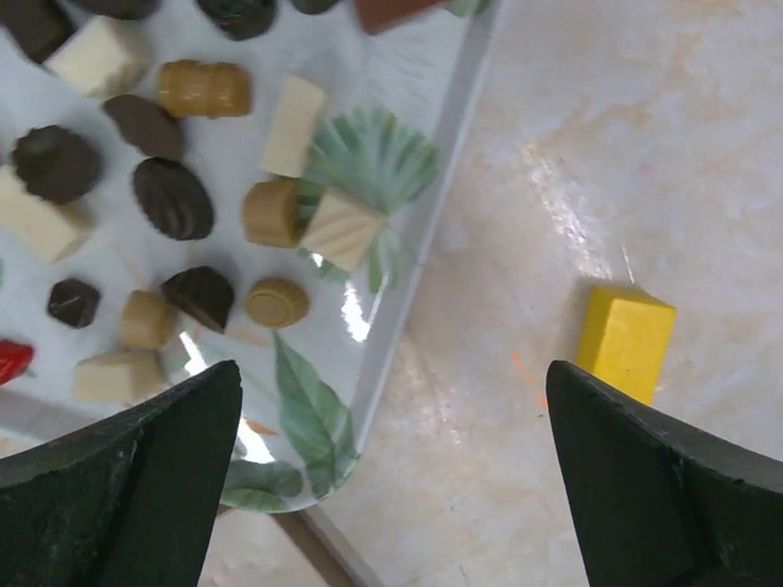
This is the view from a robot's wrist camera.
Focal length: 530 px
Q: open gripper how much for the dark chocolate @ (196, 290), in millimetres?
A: around 24 mm
